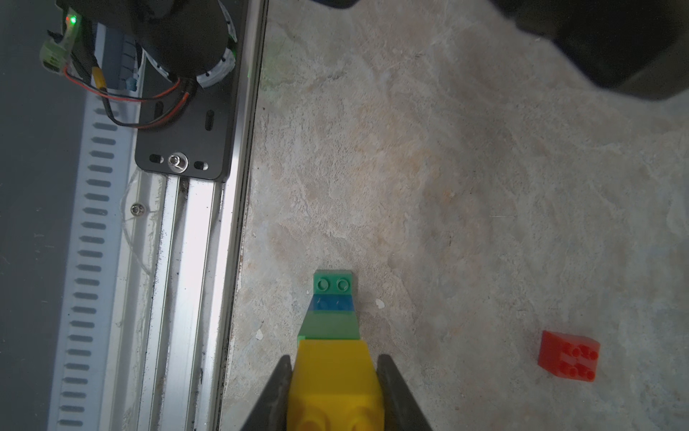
Prompt: Work out how far the surface at column 131, row 181 is from the camera's viewpoint. A rough figure will do.
Response: The camera is 8 inches from the surface at column 131, row 181.

Prompt: What distance is the surface at column 598, row 208 from the camera at? A rough figure will do.
Response: Estimated at 9 inches.

Prompt: Judging by depth only, is the surface at column 273, row 401 nearer to the viewer than the surface at column 445, row 402?
Response: Yep.

Prompt: Camera distance of the surface at column 70, row 219? A rough figure will do.
Response: It's roughly 8 inches from the lens.

Prompt: Tell me how far it is between the surface at column 505, row 401 and the surface at column 131, row 181. A rough figure will do.
Response: 15 inches or so.

